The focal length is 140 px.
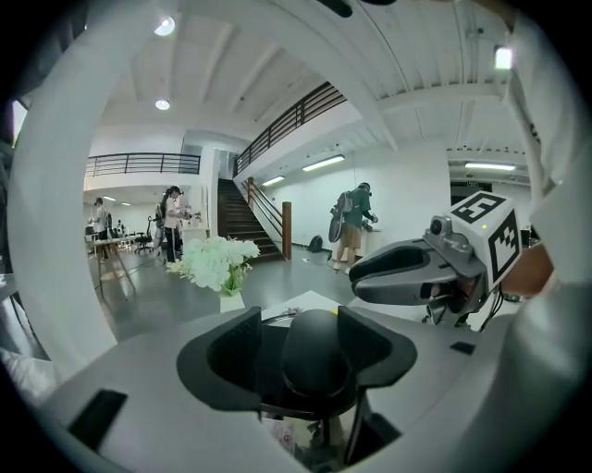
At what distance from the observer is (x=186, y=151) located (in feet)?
14.644

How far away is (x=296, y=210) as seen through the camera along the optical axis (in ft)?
15.077

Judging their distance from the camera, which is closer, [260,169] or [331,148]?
[331,148]

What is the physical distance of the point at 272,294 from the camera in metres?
1.701

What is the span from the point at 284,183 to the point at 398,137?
3.864 m

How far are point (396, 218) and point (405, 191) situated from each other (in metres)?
0.572

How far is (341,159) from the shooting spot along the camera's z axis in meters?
2.727

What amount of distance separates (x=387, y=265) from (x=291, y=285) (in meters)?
1.905

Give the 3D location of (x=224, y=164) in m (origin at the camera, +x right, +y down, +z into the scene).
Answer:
(-3.477, -3.471, 5.695)

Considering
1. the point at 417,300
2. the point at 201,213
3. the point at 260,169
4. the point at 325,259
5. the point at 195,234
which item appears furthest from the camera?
the point at 260,169

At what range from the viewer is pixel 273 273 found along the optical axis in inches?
92.24

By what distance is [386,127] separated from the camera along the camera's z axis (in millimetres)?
1643

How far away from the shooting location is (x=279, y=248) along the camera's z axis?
334.3 centimetres

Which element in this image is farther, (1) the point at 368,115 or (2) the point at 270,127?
(2) the point at 270,127

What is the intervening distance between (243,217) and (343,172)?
296.6 centimetres

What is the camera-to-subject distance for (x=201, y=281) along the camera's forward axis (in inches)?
8.15

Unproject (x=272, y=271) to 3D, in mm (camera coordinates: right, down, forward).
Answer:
(-466, 597, 2468)

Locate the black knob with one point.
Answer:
(314, 351)
